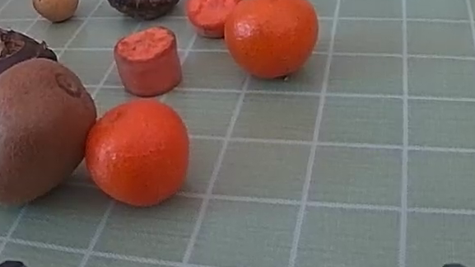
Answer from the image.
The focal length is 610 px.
The kiwi at <27, 127> is the target. Which way does the orange at <137, 149> have to move in the image to reach it, right or left?
left
is a 70 mm opening between the fingers too small for the orange at <137, 149>? Return a boolean.
False
